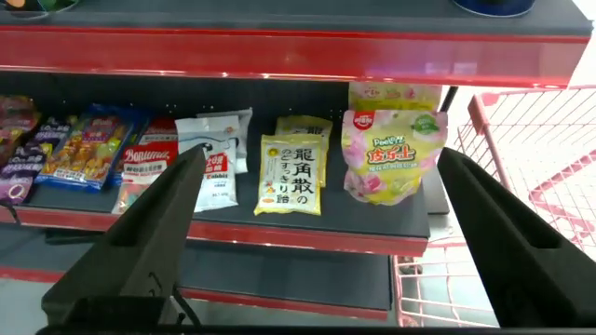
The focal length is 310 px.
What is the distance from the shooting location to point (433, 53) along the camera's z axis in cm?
24.6

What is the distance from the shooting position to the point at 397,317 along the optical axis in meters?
0.84

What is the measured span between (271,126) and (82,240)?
0.80 meters

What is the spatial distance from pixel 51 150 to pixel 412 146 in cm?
80.3

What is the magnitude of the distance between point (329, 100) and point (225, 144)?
25.3 cm

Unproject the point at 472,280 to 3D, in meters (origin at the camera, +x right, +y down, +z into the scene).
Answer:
(0.589, 0.379, 1.019)

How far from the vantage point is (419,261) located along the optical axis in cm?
97.0

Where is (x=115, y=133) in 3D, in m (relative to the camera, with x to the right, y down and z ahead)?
(-0.426, -0.080, 0.722)

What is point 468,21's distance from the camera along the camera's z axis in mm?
236

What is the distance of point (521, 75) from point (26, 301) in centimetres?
144.7

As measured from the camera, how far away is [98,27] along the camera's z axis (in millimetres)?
270

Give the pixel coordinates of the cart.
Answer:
(532, 95)

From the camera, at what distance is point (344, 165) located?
0.67 metres

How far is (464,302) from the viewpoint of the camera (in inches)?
37.82

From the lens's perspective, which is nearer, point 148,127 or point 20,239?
point 148,127

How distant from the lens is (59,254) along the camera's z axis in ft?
3.33

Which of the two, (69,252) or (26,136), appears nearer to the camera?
(26,136)

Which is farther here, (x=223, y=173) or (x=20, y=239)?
(x=20, y=239)
